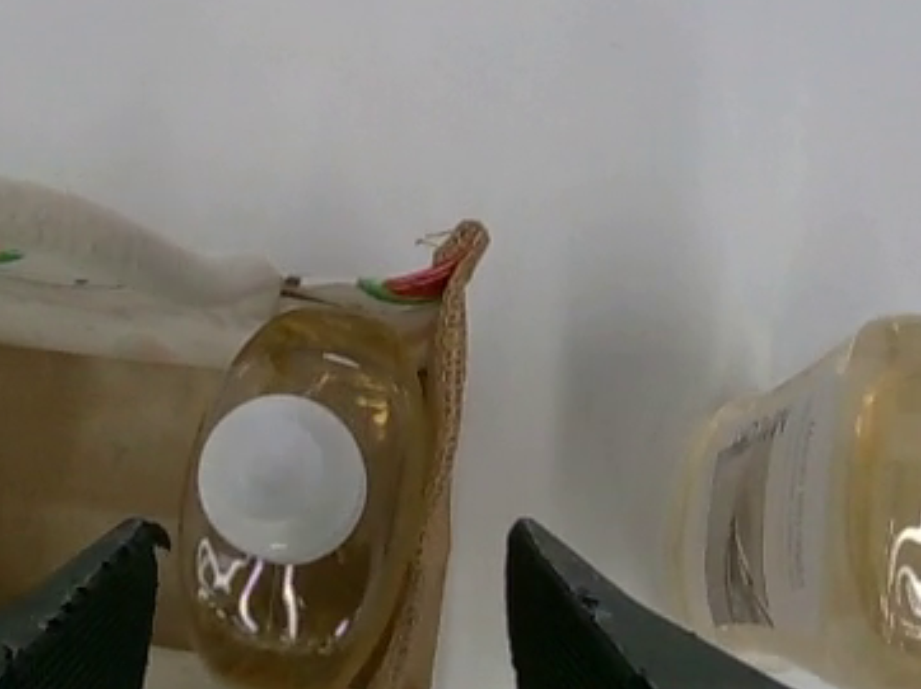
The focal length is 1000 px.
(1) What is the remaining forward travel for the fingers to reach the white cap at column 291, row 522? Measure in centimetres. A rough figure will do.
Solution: Looks like 2 cm.
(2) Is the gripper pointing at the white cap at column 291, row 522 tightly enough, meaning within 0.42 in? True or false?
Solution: false
